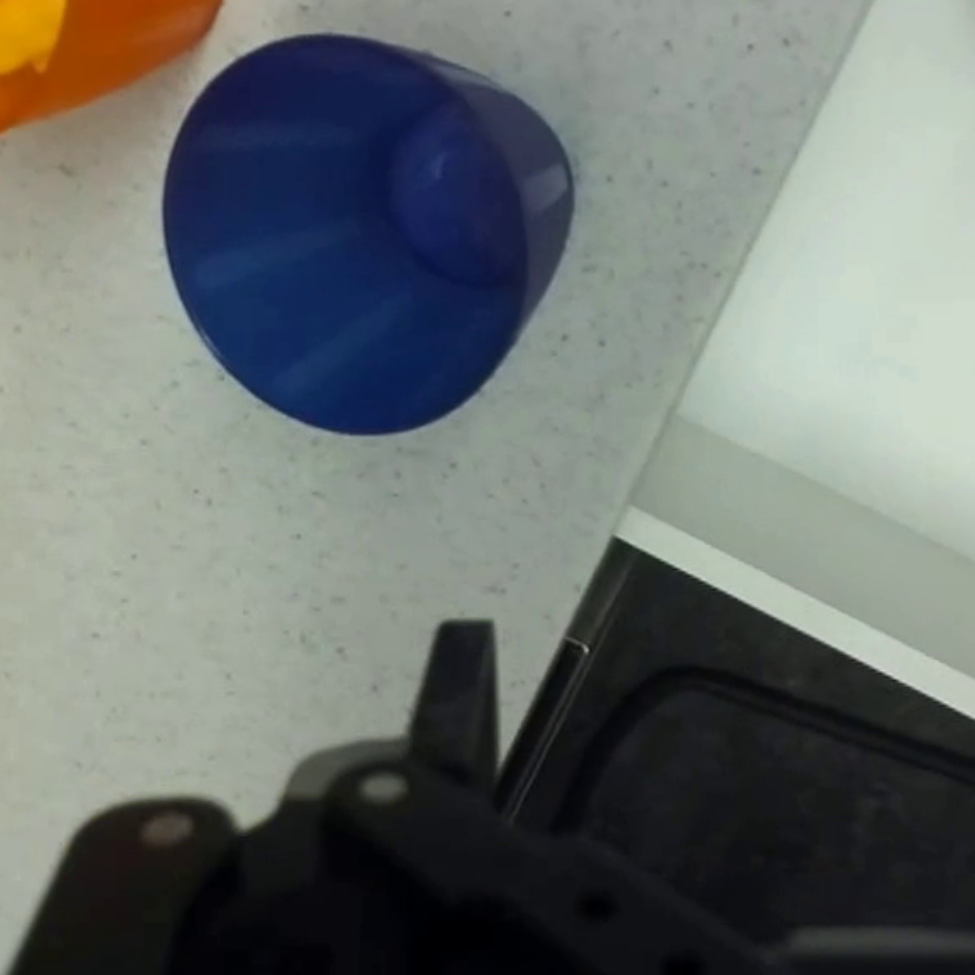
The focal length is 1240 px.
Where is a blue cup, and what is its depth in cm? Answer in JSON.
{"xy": [368, 186], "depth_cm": 30.7}
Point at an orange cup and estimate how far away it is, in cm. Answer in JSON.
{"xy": [144, 29], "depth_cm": 27.4}
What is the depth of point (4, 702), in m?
0.426
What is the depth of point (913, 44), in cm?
41.3
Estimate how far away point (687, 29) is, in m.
0.282
